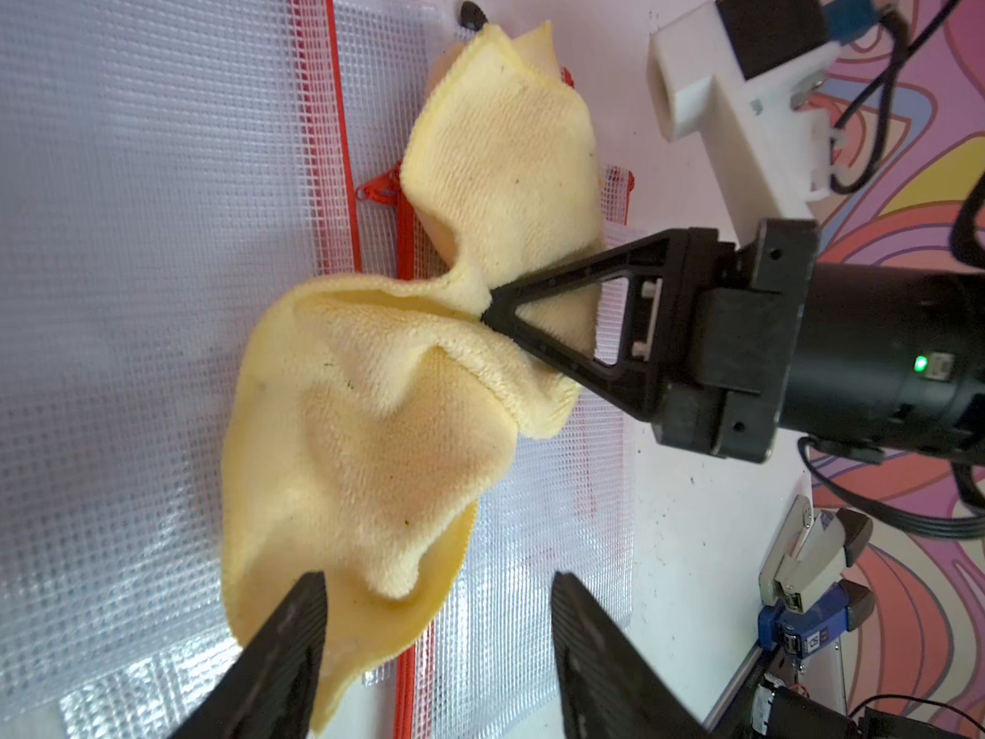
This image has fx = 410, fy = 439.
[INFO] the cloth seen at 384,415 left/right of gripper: left
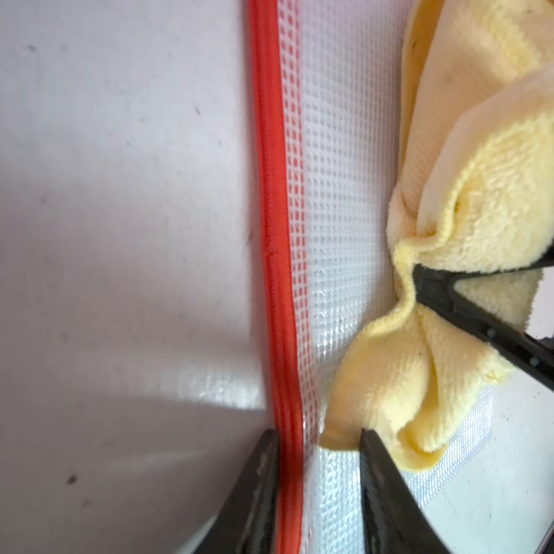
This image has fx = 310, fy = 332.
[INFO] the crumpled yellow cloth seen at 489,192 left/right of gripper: right
